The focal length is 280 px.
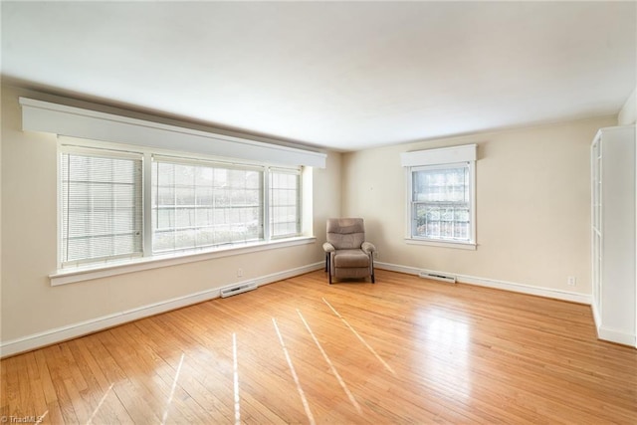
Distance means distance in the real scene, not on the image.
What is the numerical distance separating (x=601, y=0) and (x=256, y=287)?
441 centimetres

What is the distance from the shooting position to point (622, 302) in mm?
2625

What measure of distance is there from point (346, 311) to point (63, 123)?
351 centimetres

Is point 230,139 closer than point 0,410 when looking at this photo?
No

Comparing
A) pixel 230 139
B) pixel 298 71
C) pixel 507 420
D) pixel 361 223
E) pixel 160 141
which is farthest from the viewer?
pixel 361 223

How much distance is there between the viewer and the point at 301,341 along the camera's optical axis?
8.86 feet

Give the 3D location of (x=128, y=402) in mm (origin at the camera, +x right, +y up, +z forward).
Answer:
(-1265, -1269, 1880)

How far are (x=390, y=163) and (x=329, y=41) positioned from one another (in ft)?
12.2

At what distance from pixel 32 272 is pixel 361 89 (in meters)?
3.45

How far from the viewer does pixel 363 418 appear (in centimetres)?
173

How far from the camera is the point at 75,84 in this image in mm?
2459

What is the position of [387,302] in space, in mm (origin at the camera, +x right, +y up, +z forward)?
(913, -1183, 3719)

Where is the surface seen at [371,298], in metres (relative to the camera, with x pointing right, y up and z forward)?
(0.73, -1.18, 3.88)

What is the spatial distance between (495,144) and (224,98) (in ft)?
12.6

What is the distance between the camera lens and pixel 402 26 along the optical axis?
1.65 meters

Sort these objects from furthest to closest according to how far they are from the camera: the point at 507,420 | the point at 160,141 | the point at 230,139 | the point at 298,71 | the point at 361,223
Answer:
1. the point at 361,223
2. the point at 230,139
3. the point at 160,141
4. the point at 298,71
5. the point at 507,420

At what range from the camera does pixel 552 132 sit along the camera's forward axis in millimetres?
3754

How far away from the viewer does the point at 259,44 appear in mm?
1819

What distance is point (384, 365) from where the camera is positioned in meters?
2.28

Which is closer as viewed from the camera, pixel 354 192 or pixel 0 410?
pixel 0 410

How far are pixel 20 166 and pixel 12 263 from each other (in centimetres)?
86

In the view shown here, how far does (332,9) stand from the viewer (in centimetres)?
149
